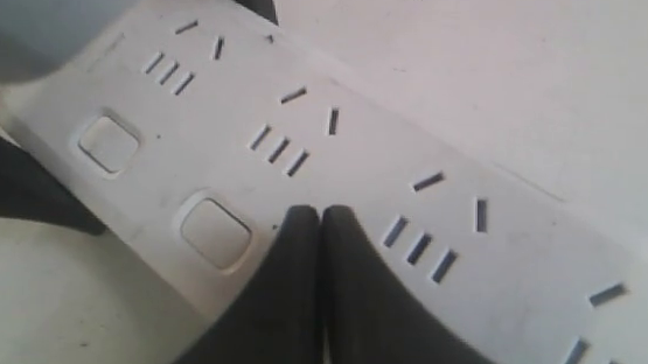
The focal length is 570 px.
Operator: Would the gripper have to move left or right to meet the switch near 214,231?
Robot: left
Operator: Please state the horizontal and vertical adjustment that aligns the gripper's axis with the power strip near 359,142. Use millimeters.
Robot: right 11 mm; up 21 mm
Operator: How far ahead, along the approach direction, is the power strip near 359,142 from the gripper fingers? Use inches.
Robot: about 0.5 in
